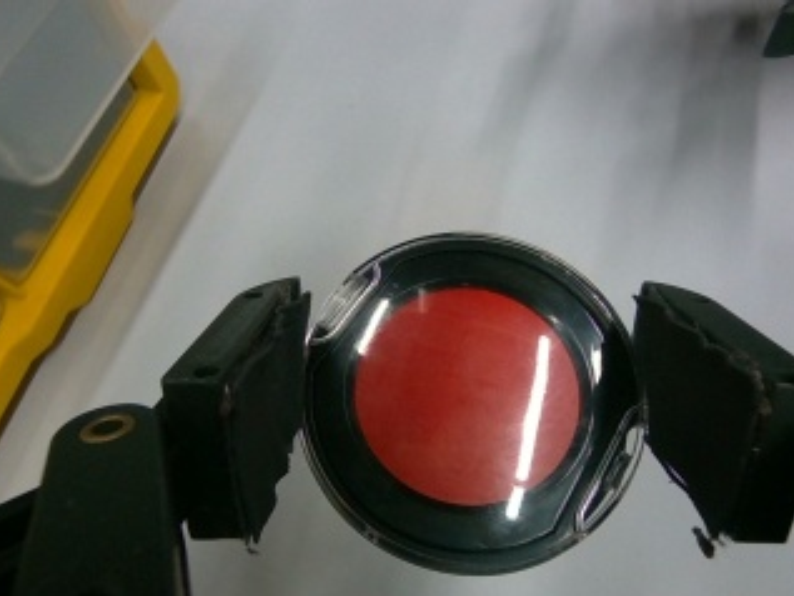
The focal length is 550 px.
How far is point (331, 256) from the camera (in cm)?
25.8
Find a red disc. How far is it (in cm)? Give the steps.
Position in the image: (467, 389)
Edge pixels: (354, 396), (577, 396)
Apparent span = 577 - 354 = 223 px
Physical span ~ 3.5 cm
Distance from the camera = focal length * physical span / apparent span = 550 * 3.5 / 223 = 8.6 cm
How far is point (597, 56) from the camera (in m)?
0.305
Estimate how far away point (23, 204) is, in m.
0.224
